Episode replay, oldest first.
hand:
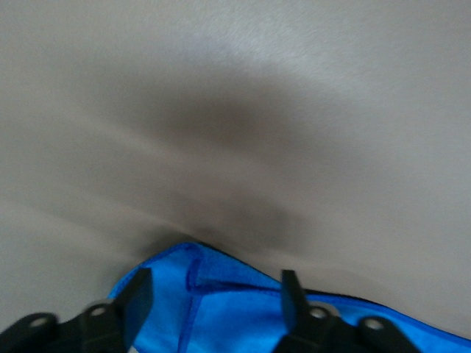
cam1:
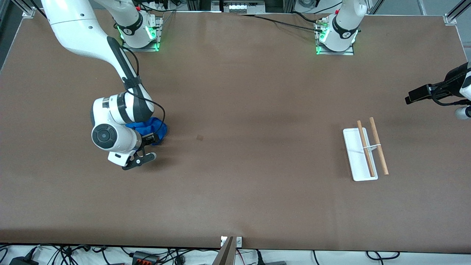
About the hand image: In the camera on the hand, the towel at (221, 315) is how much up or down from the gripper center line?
down: 4.5 cm
